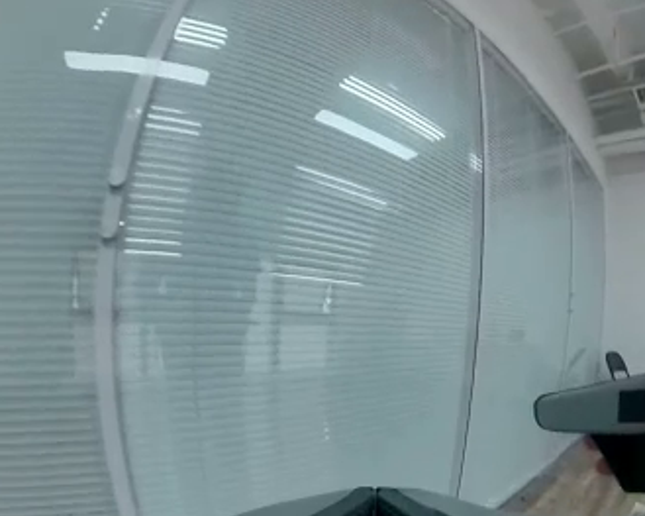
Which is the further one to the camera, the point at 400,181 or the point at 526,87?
the point at 526,87

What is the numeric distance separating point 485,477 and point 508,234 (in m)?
1.089

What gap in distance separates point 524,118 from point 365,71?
1019mm

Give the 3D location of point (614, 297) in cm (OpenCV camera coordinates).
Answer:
(266.3, 17.9, 196.5)

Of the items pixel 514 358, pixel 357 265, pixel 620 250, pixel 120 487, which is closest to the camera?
pixel 120 487

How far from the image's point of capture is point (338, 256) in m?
0.729

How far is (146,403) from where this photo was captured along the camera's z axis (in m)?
0.489

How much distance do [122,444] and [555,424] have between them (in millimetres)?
670

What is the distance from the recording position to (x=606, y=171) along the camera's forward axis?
2277mm

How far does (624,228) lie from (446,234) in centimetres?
269.1

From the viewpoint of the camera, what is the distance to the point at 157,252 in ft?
1.802

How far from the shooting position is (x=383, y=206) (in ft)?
2.665

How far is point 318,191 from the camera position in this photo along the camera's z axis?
0.727 meters

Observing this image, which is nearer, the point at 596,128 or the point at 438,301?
the point at 438,301

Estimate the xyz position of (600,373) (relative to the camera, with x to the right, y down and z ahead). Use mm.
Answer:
(2528, 900, 1840)

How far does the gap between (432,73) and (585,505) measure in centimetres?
213.6

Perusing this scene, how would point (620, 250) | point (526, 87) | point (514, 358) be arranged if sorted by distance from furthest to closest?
point (620, 250), point (526, 87), point (514, 358)

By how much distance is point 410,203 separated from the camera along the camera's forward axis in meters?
0.861

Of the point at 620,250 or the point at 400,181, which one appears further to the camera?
the point at 620,250

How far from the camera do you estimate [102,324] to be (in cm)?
47.7

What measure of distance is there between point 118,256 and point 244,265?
0.779 ft

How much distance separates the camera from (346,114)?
792mm

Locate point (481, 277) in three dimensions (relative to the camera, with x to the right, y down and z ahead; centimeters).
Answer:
(57.1, 4.9, 98.8)
